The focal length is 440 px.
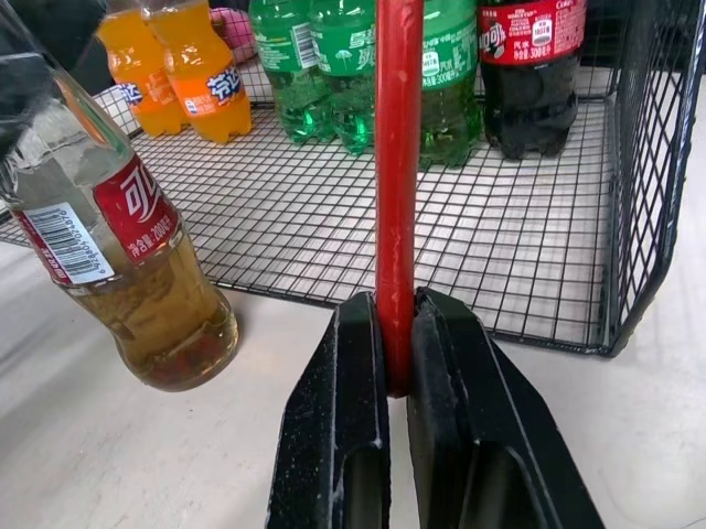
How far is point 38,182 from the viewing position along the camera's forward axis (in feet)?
0.469

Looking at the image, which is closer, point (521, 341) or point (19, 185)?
point (19, 185)

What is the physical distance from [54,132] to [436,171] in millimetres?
239

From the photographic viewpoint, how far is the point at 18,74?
0.125m

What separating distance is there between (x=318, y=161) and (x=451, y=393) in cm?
32.0

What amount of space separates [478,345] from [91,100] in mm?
156

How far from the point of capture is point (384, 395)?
0.211 ft

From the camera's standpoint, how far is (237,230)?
12.09 inches

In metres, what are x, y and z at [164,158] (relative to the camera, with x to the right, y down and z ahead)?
(-0.181, -0.104, 0.427)

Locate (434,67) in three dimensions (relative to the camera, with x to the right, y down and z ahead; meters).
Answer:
(0.050, -0.116, 0.257)

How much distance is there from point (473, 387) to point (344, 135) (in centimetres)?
31.5

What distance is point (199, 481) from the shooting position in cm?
17.9

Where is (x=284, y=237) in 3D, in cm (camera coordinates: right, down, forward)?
(-4.3, -1.7, 29.0)

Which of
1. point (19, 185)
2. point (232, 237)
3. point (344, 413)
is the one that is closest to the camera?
point (344, 413)

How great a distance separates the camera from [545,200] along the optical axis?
0.267 meters

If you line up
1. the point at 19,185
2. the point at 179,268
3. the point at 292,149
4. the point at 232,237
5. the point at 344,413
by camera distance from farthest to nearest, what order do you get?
the point at 292,149 > the point at 232,237 > the point at 179,268 > the point at 19,185 > the point at 344,413

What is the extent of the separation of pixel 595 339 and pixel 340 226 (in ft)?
0.528

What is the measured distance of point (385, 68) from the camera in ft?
0.238

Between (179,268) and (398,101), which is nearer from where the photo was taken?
(398,101)

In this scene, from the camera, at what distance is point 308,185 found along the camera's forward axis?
13.29 inches

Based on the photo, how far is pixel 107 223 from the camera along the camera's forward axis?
0.159m

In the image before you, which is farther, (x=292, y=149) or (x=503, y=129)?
(x=292, y=149)
